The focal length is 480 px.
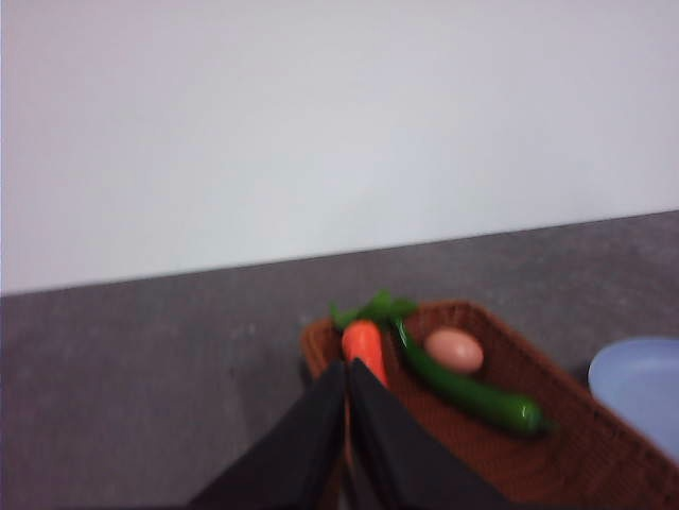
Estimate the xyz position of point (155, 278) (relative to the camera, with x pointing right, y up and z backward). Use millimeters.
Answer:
(-287, -35, -723)

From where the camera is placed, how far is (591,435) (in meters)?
0.355

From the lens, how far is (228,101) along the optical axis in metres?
0.665

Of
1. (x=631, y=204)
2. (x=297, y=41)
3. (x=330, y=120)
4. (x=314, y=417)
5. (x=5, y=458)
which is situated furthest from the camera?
(x=631, y=204)

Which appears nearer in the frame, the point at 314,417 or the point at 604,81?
the point at 314,417

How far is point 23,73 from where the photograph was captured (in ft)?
1.925

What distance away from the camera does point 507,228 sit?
88.9cm

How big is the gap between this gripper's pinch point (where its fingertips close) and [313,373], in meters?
0.289

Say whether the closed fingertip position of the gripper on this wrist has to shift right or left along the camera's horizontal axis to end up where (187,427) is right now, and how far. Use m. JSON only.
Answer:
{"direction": "left", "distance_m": 0.145}

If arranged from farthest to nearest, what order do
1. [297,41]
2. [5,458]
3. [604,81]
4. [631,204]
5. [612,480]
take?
[631,204], [604,81], [297,41], [5,458], [612,480]

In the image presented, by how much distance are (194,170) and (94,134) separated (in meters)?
0.130

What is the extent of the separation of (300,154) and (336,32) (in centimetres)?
17.5

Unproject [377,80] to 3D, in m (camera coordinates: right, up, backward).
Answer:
(0.044, 0.258, -0.711)

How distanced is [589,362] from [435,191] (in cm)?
38.7

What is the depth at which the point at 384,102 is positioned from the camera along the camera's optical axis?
72.8cm

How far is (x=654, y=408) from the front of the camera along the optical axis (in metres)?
0.437

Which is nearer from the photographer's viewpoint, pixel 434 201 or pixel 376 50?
pixel 376 50

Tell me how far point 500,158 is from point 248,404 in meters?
0.592

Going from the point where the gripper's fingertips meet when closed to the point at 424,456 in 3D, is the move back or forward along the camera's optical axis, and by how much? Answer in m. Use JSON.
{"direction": "back", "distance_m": 0.045}

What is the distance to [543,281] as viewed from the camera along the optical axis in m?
0.700

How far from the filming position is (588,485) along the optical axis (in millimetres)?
344

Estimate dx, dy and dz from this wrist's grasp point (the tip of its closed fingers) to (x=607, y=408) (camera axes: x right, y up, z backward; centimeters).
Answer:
(19.1, -8.3, -23.5)

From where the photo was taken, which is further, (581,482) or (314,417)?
(581,482)

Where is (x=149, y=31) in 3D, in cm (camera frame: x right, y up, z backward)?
(-24.9, 28.1, -60.7)

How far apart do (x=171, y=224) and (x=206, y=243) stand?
0.189 ft

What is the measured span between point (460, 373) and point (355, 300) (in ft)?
0.737

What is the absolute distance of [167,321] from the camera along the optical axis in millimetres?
606
